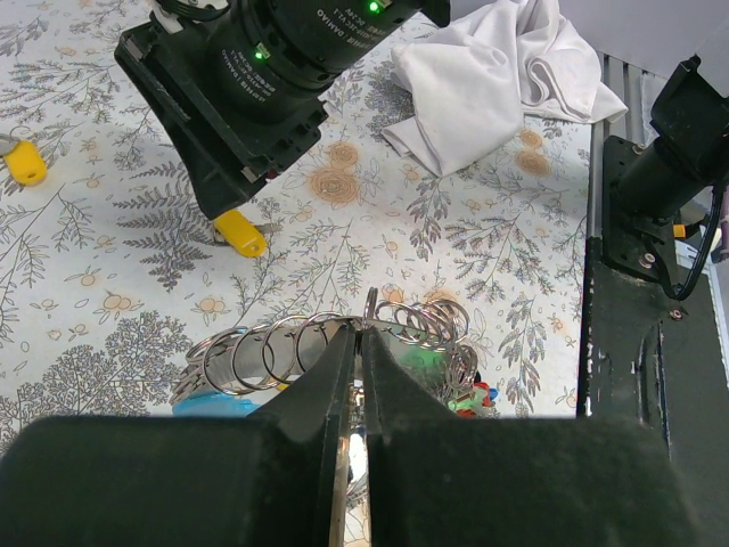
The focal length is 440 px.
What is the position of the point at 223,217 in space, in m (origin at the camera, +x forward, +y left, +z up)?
(0.329, 0.107, 0.046)

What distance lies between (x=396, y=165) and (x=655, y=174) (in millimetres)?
238

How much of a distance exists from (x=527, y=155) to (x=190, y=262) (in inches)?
13.89

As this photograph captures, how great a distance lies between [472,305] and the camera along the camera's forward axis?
345 millimetres

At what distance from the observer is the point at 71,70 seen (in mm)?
393

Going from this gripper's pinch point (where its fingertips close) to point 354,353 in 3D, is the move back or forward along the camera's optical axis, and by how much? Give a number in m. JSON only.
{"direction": "back", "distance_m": 0.023}

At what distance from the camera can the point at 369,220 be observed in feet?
1.21

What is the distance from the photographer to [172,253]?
315mm

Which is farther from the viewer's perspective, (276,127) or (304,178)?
(304,178)

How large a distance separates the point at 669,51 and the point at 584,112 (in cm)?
21.9

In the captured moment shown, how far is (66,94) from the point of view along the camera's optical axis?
37.7cm

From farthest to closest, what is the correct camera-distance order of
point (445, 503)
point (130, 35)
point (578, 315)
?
point (578, 315) > point (130, 35) > point (445, 503)

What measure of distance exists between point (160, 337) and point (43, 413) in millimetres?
71

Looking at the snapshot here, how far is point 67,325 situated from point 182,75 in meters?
0.17

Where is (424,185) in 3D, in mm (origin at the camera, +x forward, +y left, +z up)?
(407, -52, 86)

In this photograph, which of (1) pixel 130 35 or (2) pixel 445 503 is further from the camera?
(1) pixel 130 35

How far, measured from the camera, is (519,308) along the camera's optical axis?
1.161ft

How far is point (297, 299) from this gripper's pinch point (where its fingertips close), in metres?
0.17

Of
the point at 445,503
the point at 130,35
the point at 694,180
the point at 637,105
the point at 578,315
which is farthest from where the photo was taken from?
the point at 637,105

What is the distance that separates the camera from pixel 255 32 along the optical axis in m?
0.19

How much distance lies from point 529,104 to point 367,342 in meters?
0.47

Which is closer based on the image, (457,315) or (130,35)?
(130,35)

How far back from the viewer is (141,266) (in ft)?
1.00

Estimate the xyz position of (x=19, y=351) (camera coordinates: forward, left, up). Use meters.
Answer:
(0.259, 0.205, -0.043)

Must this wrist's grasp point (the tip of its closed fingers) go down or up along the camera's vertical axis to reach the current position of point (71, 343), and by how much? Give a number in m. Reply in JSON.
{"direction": "down", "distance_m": 0.021}

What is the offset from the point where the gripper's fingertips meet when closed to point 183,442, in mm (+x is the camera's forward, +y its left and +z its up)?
(-116, 10, 6)

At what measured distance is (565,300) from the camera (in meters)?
0.37
